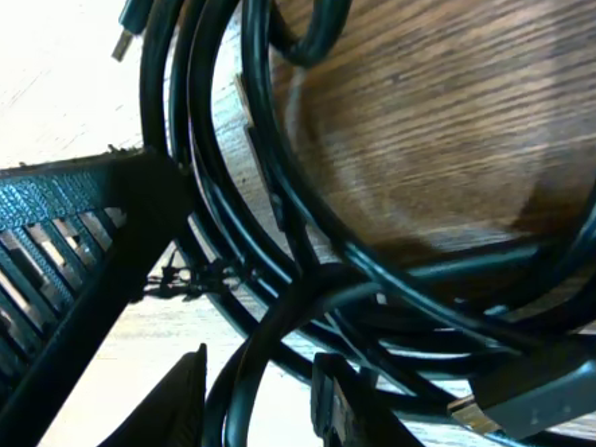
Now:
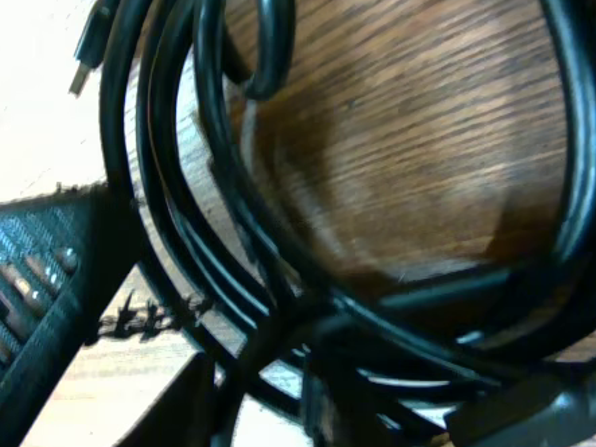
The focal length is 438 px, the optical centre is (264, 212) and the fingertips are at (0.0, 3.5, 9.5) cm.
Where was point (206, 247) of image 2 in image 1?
[234, 215]
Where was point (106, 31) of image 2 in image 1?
out of view
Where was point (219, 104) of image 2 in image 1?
[264, 67]
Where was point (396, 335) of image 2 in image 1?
[423, 304]
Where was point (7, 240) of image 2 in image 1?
[64, 197]
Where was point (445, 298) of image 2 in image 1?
[472, 271]
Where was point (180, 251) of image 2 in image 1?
[206, 218]
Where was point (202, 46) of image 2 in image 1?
[252, 7]
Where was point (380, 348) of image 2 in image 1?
[405, 318]
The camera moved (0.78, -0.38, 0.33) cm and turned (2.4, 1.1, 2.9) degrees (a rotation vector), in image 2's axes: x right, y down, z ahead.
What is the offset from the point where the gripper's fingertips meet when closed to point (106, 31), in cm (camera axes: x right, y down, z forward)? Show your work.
Match in image 1: out of view, so can't triangulate
Depth by eye ≈ 12.5 cm
Right of the camera = (x - centre x) × depth / focal length = (106 - 264) × 12.5 / 438 = -4.5 cm
Down from the camera = (y - centre y) × depth / focal length = (31 - 212) × 12.5 / 438 = -5.2 cm
From the fingertips = (right, down, depth) - fingertips = (-4.5, -5.2, 12.5) - (0.0, 3.5, 9.5) = (-4.5, -8.7, 3.0) cm
Between the fingers? no
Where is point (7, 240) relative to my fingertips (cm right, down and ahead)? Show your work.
Match in image 1: (64, 197)
Lens distortion: small
With the camera's turn undone = (64, 197) rotated by (-2.4, -1.1, -2.9) degrees = (54, 226)
Parallax in x = 54 - 7 = 47 px
Pixels from centre = 54 - 264 = -210 px
Depth = (focal length × move right - pixels from centre × move ahead) / parallax = (438 × 0.78 - (-210) × 0.33) / 47 = (341.64 - (-69.3)) / 47 = 410.94 / 47 = 8.7 cm
Right of the camera = (x - centre x) × depth / focal length = (7 - 264) × 8.7 / 438 = -5.1 cm
Down from the camera = (y - centre y) × depth / focal length = (240 - 212) × 8.7 / 438 = 0.6 cm
From the fingertips = (right, down, depth) - fingertips = (-5.1, 0.6, 8.7) - (0.0, 3.5, 9.5) = (-5.1, -2.9, -0.8) cm
Between the fingers? no
